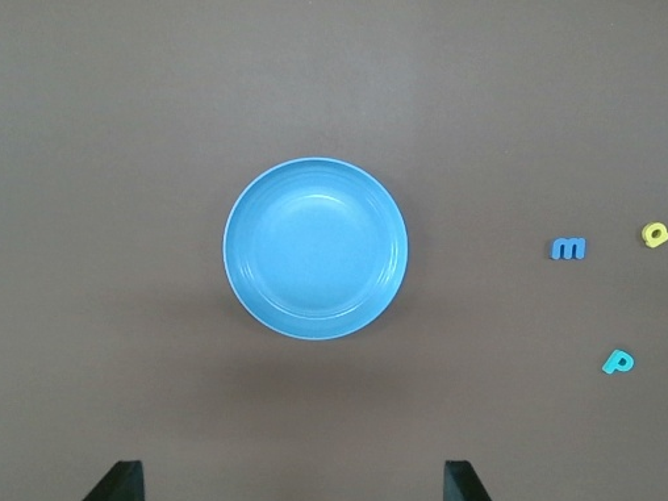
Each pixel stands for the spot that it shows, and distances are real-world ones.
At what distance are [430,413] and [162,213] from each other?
0.39 meters

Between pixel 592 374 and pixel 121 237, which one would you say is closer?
pixel 121 237

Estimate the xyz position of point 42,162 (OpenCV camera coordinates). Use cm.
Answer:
(-31.3, -9.4, 54.6)

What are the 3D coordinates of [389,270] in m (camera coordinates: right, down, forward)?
(0.061, 0.022, 0.556)

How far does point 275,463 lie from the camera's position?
1.973 feet

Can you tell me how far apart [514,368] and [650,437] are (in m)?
0.20

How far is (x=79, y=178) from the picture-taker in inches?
21.65

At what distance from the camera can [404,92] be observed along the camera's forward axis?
0.55 m

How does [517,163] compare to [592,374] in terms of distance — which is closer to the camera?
[517,163]

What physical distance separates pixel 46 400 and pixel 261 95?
430 millimetres

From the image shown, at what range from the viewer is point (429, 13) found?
54.0 cm

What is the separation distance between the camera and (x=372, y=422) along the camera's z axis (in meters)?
0.60

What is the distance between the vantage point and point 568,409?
0.60 m

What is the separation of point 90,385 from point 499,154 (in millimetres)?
534

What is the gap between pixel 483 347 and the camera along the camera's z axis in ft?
1.94

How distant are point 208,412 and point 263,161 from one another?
0.30 m

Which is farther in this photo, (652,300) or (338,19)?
(652,300)

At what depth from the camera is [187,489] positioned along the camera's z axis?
603 millimetres

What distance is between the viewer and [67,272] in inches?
22.16

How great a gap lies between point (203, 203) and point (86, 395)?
0.27 metres

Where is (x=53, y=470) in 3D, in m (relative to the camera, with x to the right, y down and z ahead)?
(-0.340, 0.266, 0.594)
